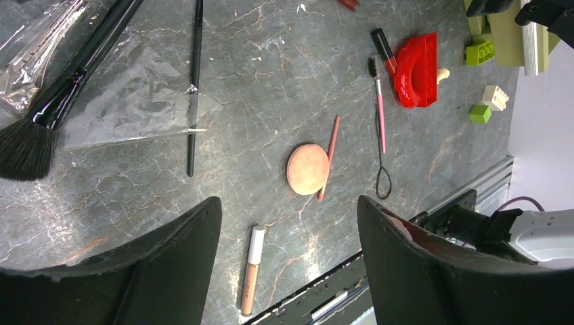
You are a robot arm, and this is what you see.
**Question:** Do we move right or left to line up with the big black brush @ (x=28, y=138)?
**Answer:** From what I can see, left.

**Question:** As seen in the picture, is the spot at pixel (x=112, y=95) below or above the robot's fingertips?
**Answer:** In the picture, the spot at pixel (x=112, y=95) is above the robot's fingertips.

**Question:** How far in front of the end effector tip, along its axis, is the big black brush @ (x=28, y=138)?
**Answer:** It's 4.9 centimeters.

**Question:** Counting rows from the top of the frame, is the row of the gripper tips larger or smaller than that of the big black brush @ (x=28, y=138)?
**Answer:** The row number is larger for the gripper tips.

